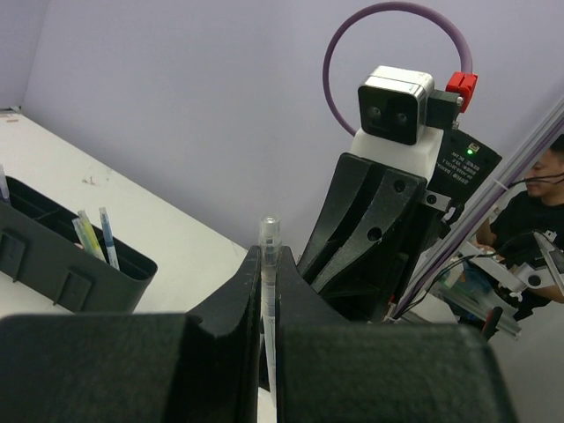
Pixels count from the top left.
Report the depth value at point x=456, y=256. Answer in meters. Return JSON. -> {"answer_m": 0.782}
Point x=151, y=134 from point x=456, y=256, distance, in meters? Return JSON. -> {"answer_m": 0.764}
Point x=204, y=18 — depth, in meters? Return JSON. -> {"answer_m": 0.713}
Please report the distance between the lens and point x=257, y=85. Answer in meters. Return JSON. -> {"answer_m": 0.740}
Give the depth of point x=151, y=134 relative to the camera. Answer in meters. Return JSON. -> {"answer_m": 0.806}
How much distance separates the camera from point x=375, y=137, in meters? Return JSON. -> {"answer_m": 0.233}
